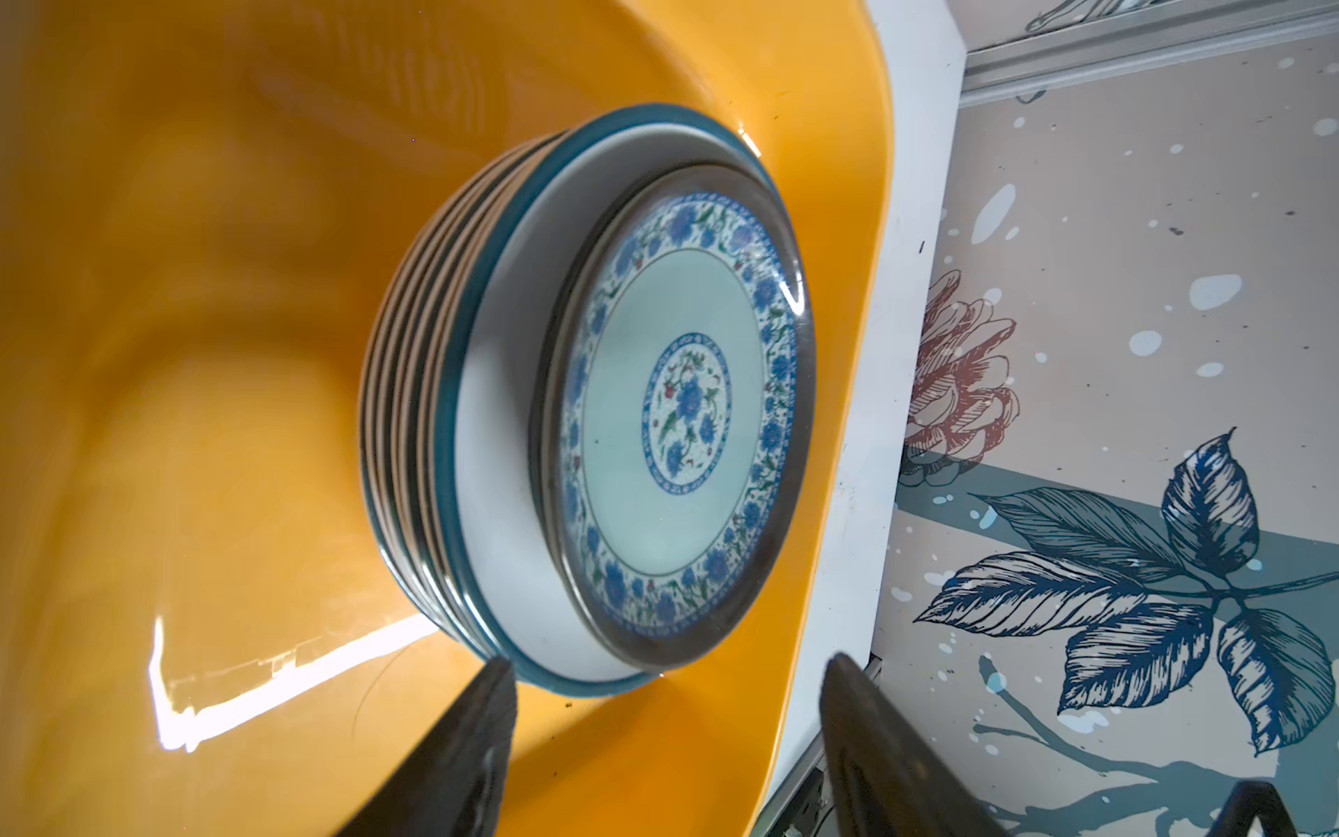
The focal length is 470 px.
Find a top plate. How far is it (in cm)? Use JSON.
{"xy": [676, 408], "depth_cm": 15.9}
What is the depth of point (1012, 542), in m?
0.567
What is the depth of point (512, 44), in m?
0.150
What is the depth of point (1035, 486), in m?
0.547
